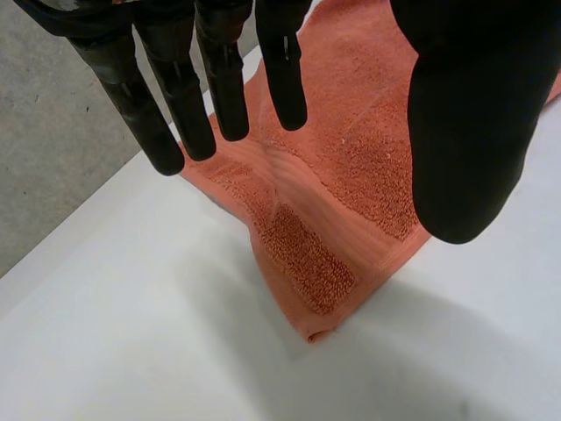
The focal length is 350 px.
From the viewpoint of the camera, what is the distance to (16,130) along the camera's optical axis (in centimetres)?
49.1

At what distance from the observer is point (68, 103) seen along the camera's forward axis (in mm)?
519

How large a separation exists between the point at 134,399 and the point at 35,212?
386 millimetres

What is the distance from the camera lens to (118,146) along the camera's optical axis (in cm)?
57.4

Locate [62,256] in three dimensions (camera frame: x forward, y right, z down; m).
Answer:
(0.460, -0.294, 0.058)

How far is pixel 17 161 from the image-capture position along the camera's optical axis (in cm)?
50.1

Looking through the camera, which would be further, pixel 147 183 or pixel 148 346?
pixel 147 183

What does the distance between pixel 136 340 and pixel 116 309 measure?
53 millimetres

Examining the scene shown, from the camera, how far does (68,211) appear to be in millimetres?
552

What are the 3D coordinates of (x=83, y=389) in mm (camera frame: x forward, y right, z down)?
(310, -180, 161)

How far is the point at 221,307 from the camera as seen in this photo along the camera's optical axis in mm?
315

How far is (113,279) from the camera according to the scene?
15.30 inches

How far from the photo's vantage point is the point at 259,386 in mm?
259

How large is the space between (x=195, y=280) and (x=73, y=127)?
1.185 ft

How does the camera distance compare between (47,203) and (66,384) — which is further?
(47,203)

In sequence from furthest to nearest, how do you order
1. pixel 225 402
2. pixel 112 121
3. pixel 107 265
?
1. pixel 112 121
2. pixel 107 265
3. pixel 225 402

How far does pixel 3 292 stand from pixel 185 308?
0.31 metres

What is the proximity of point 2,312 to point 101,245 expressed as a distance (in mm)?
144

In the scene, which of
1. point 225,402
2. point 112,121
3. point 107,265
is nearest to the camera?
point 225,402

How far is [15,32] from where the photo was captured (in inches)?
18.19

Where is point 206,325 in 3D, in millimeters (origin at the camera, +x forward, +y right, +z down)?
(309, -67, 101)

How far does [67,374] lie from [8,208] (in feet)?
1.03

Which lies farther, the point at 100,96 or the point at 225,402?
the point at 100,96
